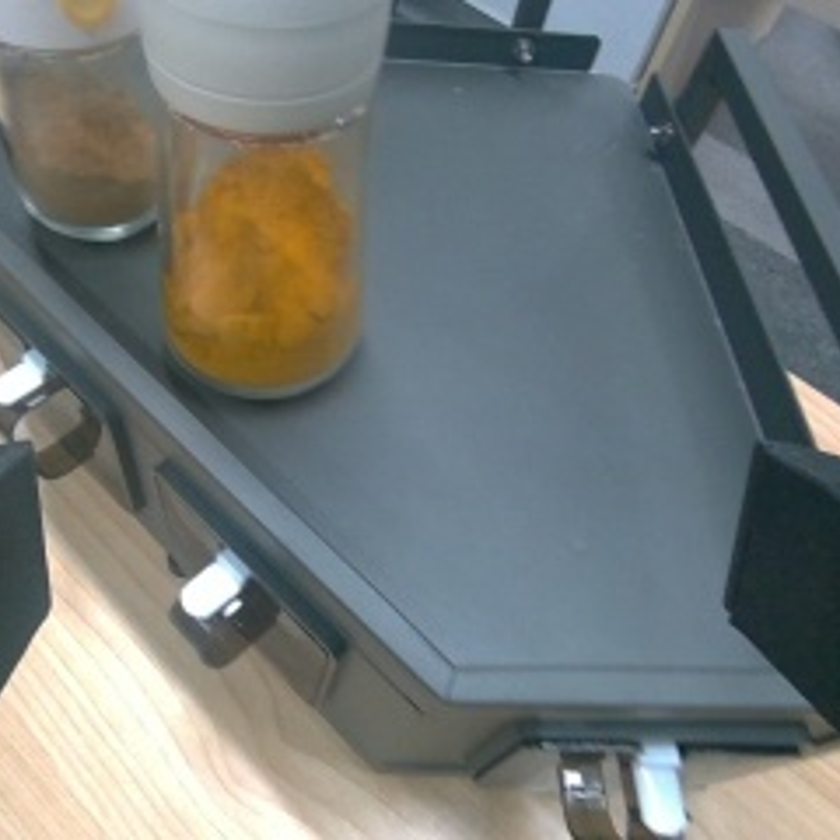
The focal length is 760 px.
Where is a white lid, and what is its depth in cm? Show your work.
Position in the image: (264, 64)
Edges: (148, 66), (376, 66)
Span in the image = 376 - 148 = 228 px
Actual span ≈ 4.7 cm
Distance = focal length · actual span / span in the image = 760 · 4.7 / 228 = 15.7 cm
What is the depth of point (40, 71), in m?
0.204
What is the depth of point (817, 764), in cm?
30.2
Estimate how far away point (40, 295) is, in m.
0.231
